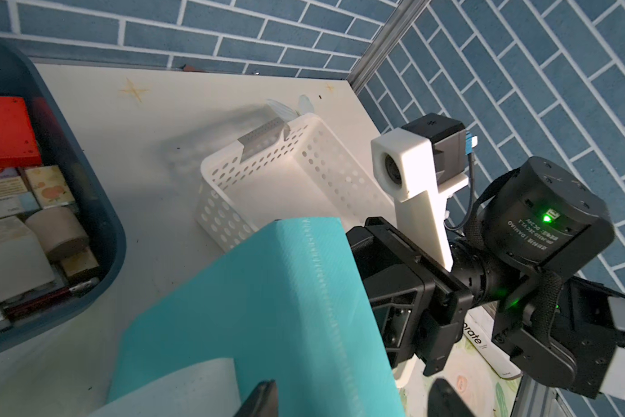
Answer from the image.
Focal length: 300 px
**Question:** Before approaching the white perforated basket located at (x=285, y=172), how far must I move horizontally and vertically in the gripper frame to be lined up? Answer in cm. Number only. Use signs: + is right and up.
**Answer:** -10.3, -7.1

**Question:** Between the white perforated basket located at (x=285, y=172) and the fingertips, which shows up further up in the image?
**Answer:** the white perforated basket located at (x=285, y=172)

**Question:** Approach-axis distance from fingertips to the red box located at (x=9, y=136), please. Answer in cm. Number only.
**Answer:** 19.2

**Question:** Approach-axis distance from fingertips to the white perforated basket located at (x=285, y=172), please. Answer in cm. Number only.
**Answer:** 38.2

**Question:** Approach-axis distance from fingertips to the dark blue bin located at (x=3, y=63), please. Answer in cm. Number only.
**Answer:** 22.4

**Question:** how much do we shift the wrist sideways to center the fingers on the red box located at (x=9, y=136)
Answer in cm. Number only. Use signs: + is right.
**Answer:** -28.7

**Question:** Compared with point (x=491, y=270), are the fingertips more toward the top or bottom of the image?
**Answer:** bottom

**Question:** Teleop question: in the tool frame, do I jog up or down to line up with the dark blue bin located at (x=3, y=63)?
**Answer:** up

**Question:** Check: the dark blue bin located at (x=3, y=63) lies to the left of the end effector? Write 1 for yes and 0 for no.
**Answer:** 1

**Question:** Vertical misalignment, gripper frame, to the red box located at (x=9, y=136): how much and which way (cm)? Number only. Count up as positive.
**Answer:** 2.8

